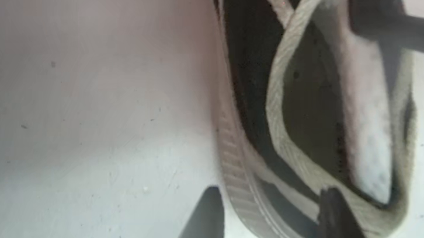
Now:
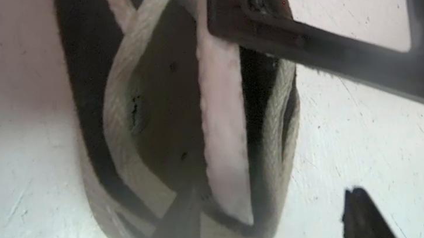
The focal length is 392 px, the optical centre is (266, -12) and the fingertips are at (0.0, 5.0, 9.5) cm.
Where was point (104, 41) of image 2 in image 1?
[269, 34]
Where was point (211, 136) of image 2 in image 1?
[358, 115]
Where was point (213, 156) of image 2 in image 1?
[359, 132]
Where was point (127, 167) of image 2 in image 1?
[280, 141]
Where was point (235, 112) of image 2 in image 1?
[378, 96]
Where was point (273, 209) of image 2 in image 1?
[403, 193]
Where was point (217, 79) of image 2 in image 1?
[361, 68]
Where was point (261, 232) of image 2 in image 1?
[395, 209]
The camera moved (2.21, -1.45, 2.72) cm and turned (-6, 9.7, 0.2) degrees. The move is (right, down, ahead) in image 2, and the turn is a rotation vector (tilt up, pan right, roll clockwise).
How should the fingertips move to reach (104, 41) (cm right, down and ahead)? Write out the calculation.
In image 1: (269, 34)
Lens distortion: small
Corrected for the turn = (269, 34) rotated by (6, -9.7, -0.2) degrees = (202, -7)
Parallax in x = 202 - 104 = 98 px
Pixels from centre = 202 - 266 = -64 px
Depth = (focal length × move right - pixels from centre × move ahead) / parallax = (392 × 2.21 - (-64) × 2.72) / 98 = (866.32 - (-174.08)) / 98 = 1040.4 / 98 = 10.6 cm
Right of the camera = (x - centre x) × depth / focal length = (104 - 266) × 10.6 / 392 = -4.4 cm
Down from the camera = (y - centre y) × depth / focal length = (41 - (-12)) × 10.6 / 392 = 1.4 cm
From the fingertips = (right, down, depth) - fingertips = (-4.4, 1.4, 10.6) - (0.0, 5.0, 9.5) = (-4.4, -3.6, 1.1) cm
Between the fingers? no
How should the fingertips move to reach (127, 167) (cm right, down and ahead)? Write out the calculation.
In image 1: (280, 141)
Lens distortion: small
Corrected for the turn = (280, 141) rotated by (6, -9.7, -0.2) degrees = (214, 96)
Parallax in x = 214 - 127 = 87 px
Pixels from centre = 214 - 266 = -52 px
Depth = (focal length × move right - pixels from centre × move ahead) / parallax = (392 × 2.21 - (-52) × 2.72) / 87 = (866.32 - (-141.44)) / 87 = 1007.76 / 87 = 11.6 cm
Right of the camera ≈ -4.1 cm
Down from the camera ≈ 5.0 cm
From the fingertips = (right, down, depth) - fingertips = (-4.1, 5.0, 11.6) - (0.0, 5.0, 9.5) = (-4.1, 0.0, 2.1) cm
Between the fingers? no
